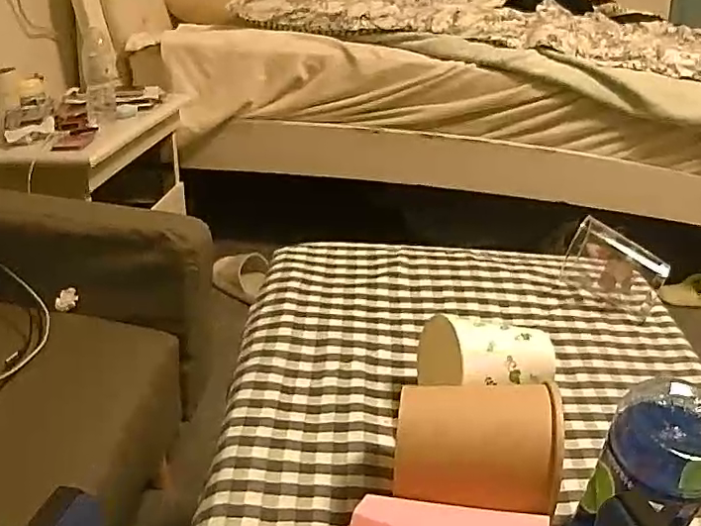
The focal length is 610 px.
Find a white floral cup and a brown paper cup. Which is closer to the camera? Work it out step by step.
White floral cup: at (489, 350), depth: about 39.1 cm
Brown paper cup: at (478, 446), depth: about 30.6 cm
Compare the depths: 30.6 < 39.1
Closer: brown paper cup
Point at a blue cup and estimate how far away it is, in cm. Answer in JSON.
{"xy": [661, 457], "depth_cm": 26.1}
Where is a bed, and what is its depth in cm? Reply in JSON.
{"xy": [467, 100], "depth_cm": 138.4}
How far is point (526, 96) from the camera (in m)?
1.353
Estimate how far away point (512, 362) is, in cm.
39.6
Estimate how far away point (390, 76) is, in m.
1.385
